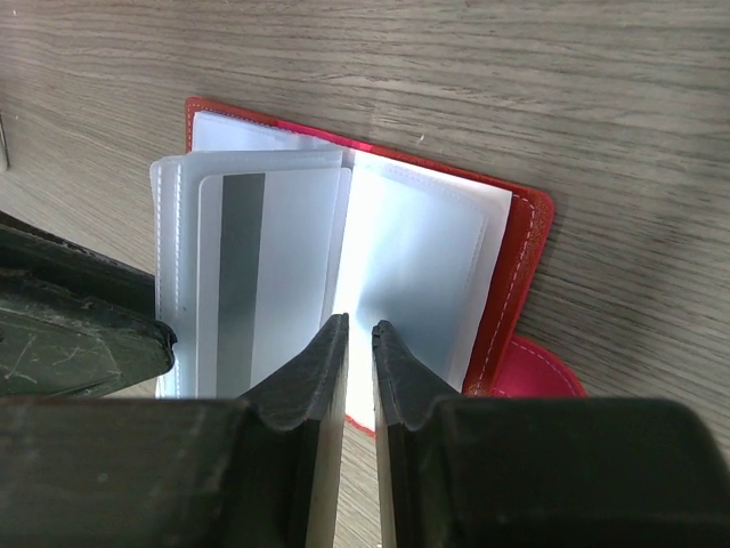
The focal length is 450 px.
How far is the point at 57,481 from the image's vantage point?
31mm

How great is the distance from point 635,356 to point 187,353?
0.117 metres

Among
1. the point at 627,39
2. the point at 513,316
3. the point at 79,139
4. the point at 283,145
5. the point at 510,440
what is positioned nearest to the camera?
the point at 510,440

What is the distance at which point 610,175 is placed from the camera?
104 mm

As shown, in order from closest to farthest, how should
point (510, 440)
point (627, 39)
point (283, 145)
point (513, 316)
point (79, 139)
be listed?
point (510, 440) → point (627, 39) → point (513, 316) → point (283, 145) → point (79, 139)

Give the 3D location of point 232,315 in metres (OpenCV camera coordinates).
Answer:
(-0.039, 0.012, 0.129)

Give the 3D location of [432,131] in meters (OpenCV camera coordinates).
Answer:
(0.019, -0.041, 0.129)

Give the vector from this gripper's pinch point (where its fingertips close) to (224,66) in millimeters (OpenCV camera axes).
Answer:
(-54, -101, 29)

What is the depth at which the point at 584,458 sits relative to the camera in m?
0.032

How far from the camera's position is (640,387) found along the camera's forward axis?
0.110 metres

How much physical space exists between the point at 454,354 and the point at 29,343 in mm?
110

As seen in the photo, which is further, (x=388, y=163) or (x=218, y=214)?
(x=388, y=163)

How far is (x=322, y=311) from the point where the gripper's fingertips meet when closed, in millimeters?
18

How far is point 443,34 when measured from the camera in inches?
4.79

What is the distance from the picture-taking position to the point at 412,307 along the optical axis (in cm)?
14.2

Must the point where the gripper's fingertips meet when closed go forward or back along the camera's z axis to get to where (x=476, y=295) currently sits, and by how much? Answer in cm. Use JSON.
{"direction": "back", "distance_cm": 2.1}

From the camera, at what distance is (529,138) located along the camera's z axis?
0.373 feet

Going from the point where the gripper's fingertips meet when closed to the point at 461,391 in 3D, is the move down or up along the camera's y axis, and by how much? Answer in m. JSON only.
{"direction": "down", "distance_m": 0.019}

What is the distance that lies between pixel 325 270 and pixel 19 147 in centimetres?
32.6

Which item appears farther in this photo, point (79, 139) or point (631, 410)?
point (79, 139)

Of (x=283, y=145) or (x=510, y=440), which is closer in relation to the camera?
(x=510, y=440)

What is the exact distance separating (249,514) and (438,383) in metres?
0.053

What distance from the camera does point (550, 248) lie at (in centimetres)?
11.6

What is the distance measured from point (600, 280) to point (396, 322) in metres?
0.062

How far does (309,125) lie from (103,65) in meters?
0.156

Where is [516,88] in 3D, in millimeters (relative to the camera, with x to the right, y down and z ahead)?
(38, -47, 113)

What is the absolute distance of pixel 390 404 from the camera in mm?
77
